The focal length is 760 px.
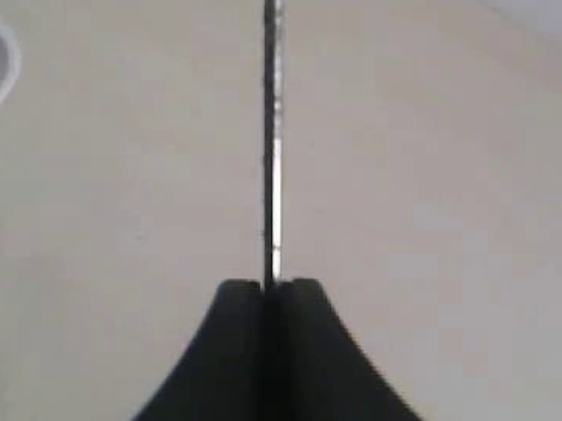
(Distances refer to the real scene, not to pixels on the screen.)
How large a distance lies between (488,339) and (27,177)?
0.263 m

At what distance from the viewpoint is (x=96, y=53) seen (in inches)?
15.87

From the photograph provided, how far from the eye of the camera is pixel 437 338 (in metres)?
0.428

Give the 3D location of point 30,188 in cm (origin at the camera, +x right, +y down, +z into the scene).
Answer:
(-12.3, -1.1, 37.2)

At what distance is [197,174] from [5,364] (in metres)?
0.130

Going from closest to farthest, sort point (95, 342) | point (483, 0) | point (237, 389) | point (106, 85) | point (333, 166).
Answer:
1. point (237, 389)
2. point (95, 342)
3. point (106, 85)
4. point (333, 166)
5. point (483, 0)

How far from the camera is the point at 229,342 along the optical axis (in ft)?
0.318

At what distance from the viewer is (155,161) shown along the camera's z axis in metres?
0.399

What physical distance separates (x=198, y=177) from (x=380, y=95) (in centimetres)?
12.9

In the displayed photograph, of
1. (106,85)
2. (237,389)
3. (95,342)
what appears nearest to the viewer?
(237,389)

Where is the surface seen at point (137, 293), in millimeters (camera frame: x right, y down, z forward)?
(-70, 40, 378)

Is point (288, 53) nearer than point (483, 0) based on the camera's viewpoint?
Yes

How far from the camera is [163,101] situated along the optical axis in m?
0.410

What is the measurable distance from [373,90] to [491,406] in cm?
18.7

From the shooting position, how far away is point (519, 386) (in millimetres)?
437

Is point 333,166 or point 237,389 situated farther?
point 333,166

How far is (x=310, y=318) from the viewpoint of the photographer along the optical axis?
10.3cm

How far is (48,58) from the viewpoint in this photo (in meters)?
0.393

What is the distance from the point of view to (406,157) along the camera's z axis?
0.455 meters

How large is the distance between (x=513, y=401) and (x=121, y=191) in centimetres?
23.9

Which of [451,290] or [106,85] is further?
[451,290]

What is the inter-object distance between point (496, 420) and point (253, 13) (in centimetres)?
26.3

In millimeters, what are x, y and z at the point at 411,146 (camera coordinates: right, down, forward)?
(78, -39, 458)
